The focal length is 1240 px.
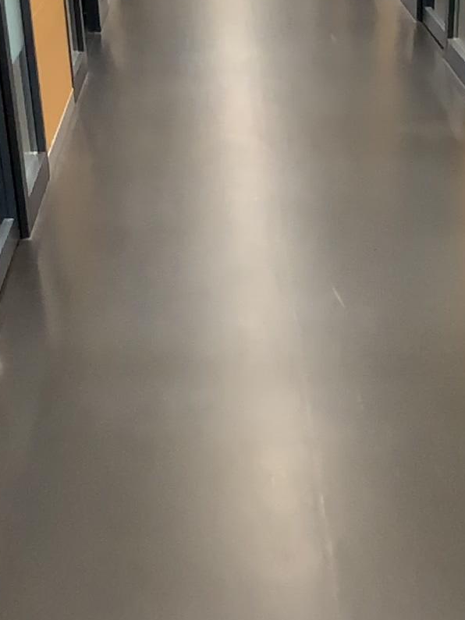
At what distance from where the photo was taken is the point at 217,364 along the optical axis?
3.26 meters

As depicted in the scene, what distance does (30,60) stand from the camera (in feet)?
15.0

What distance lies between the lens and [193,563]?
246 cm

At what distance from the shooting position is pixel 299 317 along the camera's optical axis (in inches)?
138

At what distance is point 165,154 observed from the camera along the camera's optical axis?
489cm

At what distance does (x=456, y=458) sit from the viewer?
2.78 metres

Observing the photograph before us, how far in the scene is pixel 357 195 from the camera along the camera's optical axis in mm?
4434

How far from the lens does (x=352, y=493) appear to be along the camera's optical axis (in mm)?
2665

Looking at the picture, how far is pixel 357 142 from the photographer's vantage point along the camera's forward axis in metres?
4.96

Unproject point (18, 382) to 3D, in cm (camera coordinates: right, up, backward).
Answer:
(-55, -19, -320)
